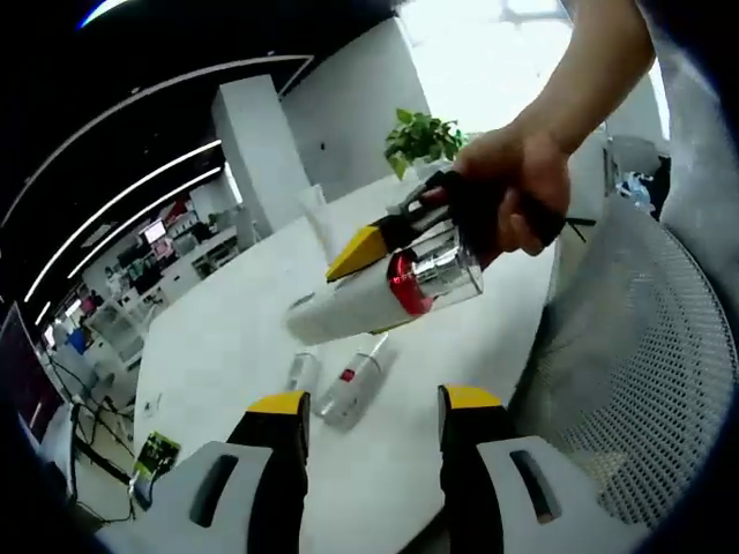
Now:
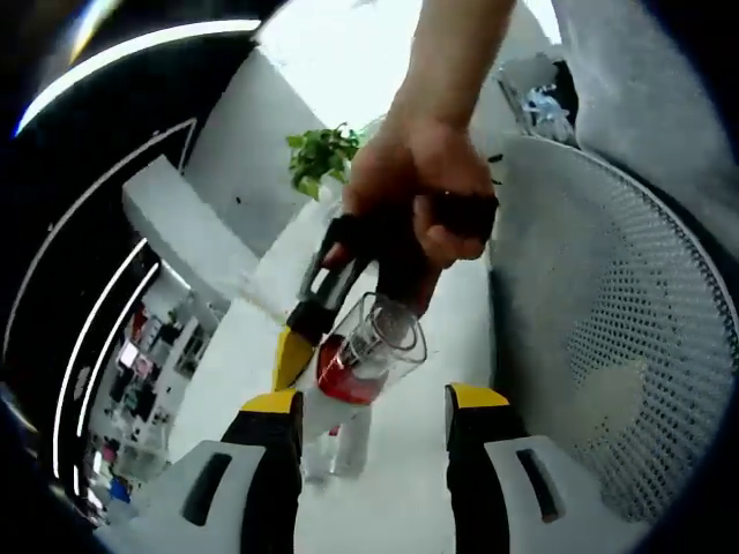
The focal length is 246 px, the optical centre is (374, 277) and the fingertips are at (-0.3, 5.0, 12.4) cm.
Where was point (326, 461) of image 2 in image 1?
[323, 402]
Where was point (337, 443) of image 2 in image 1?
[343, 390]
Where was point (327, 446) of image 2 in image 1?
[332, 385]
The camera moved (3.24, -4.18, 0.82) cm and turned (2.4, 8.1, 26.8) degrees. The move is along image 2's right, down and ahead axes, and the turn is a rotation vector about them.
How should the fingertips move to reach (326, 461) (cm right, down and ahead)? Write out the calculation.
In image 1: (323, 402)
Lens distortion: too large to triangulate
Estimated depth ~ 19.5 cm
Right of the camera ~ -4.9 cm
Down from the camera ~ 18.7 cm
From the fingertips = (right, down, depth) - fingertips = (-4.9, 18.7, 19.5) - (-0.3, 5.0, 12.4) = (-4.6, 13.7, 7.1) cm
Would the fingertips close on that exact spot? no
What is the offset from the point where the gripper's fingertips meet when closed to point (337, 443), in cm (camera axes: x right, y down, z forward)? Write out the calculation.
In image 1: (343, 390)
Lens distortion: too large to triangulate
Estimated depth ~ 20.3 cm
Right of the camera ~ -3.6 cm
Down from the camera ~ 16.6 cm
From the fingertips = (right, down, depth) - fingertips = (-3.6, 16.6, 20.3) - (-0.3, 5.0, 12.4) = (-3.3, 11.6, 7.9) cm
Would the fingertips close on that exact spot? no
